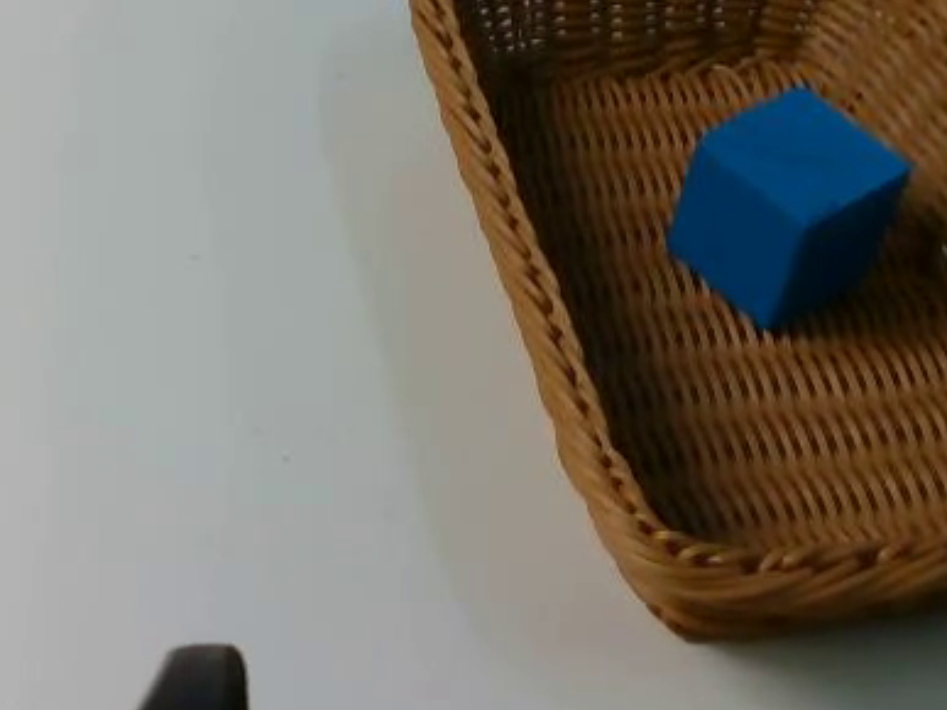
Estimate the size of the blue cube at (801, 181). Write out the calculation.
Actual size ≈ 7.0 cm
Endpoints: (720, 292), (848, 119)
Apparent size = √((848 − 720)² + (292 − 119)²) = 215 px
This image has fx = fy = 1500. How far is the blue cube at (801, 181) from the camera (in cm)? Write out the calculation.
Depth = focal length × actual size / apparent size = 1500 × 7.0 / 215 = 48.8 cm
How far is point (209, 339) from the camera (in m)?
0.509
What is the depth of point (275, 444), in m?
0.482
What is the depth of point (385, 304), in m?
0.523
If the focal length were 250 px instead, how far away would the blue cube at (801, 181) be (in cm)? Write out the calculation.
Depth = focal length × actual size / apparent size = 250 × 7.0 / 215 = 8.1 cm
